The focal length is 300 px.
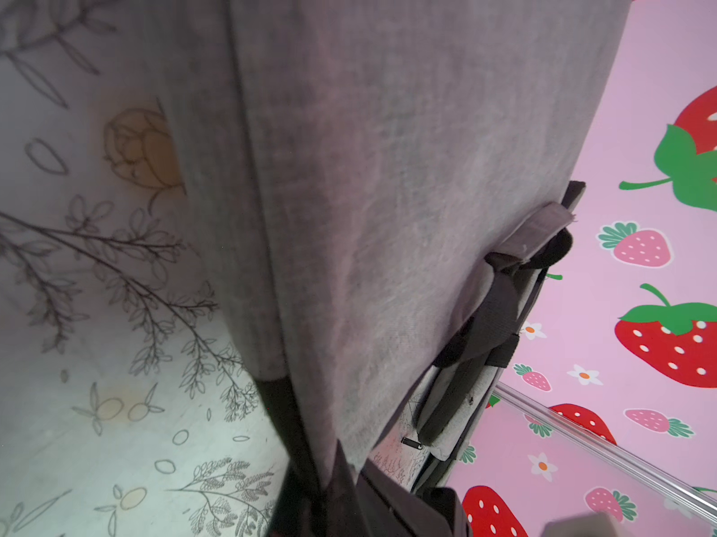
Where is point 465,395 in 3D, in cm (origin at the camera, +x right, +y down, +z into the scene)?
(12.3, 14.1, 36.9)

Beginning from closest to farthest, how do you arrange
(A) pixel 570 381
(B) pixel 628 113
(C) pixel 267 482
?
(C) pixel 267 482 < (B) pixel 628 113 < (A) pixel 570 381

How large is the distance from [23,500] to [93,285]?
0.186 ft

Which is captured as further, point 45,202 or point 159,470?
point 159,470

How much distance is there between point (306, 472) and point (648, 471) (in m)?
1.081

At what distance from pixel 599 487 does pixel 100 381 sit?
42.01 inches

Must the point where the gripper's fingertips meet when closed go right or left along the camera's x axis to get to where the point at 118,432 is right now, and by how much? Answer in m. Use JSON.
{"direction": "left", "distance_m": 0.059}

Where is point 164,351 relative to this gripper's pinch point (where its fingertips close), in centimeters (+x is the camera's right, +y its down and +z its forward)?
(-4.7, -2.9, -1.0)

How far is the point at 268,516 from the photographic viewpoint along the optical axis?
6.65 inches

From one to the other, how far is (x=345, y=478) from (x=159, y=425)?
0.065 m

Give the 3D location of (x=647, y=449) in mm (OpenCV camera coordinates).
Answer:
(670, 400, 785)

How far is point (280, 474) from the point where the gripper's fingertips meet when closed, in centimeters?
9.6

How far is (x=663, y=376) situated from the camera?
2.161ft

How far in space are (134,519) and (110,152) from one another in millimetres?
115

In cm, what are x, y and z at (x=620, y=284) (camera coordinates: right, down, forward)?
(46.2, 2.9, 60.1)

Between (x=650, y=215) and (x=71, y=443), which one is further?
(x=650, y=215)

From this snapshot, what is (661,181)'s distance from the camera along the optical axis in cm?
48.4

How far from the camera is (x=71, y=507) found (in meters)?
0.075

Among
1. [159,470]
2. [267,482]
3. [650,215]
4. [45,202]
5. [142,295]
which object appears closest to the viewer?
[45,202]

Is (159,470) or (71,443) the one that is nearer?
(71,443)

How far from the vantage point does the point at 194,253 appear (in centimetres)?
8.2

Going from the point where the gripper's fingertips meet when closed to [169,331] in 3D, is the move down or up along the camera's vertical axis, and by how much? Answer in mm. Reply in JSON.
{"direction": "up", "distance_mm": 35}

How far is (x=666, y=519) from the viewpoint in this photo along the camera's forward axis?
739 mm

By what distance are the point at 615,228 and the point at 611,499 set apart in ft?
2.074

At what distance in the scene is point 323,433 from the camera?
0.239ft

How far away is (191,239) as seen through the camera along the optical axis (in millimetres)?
80

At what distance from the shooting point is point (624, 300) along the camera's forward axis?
61.2 cm
